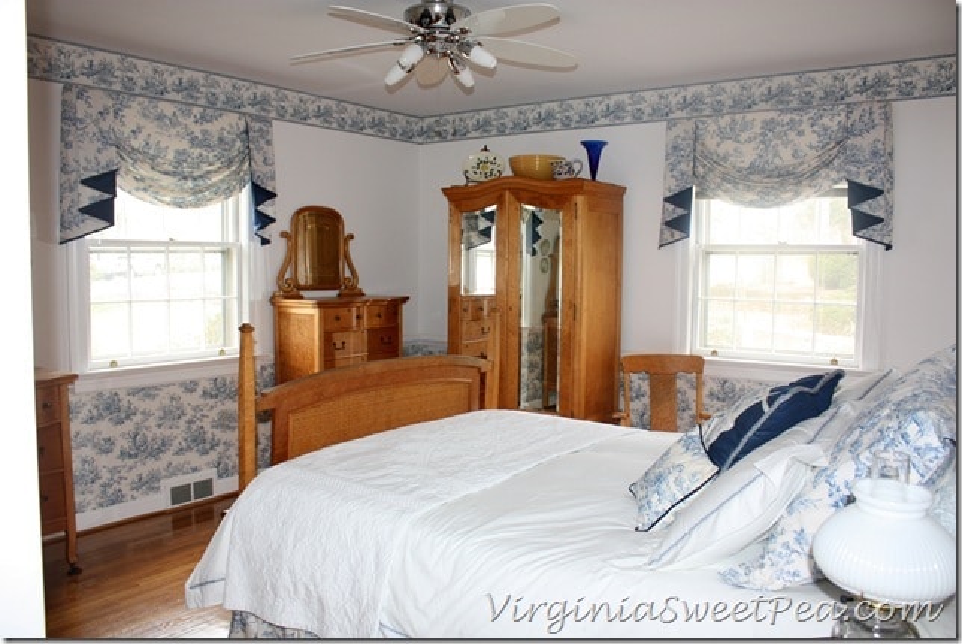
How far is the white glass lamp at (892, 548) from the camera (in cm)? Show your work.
Edges: (883, 477), (883, 637)
True size ≈ 23.8 cm
Apparent size = 637 - 477 = 160 px
Focal length ≈ 790 px
Distance = focal length · true size / apparent size = 790 · 23.8 / 160 = 117.5 cm
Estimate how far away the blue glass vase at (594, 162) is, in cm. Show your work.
Edges: (594, 139), (594, 180)
True size ≈ 24.2 cm
Apparent size = 180 - 139 = 41 px
Distance = focal length · true size / apparent size = 790 · 24.2 / 41 = 466.3 cm
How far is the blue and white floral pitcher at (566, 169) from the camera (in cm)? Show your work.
Edges: (552, 170), (583, 168)
True size ≈ 17.8 cm
Apparent size = √((583 - 552)² + (170 - 168)²) = 31 px
Distance = focal length · true size / apparent size = 790 · 17.8 / 31 = 453.6 cm
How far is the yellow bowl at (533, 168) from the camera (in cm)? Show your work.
Edges: (508, 160), (565, 160)
True size ≈ 33.9 cm
Apparent size = 565 - 508 = 57 px
Distance = focal length · true size / apparent size = 790 · 33.9 / 57 = 469.8 cm
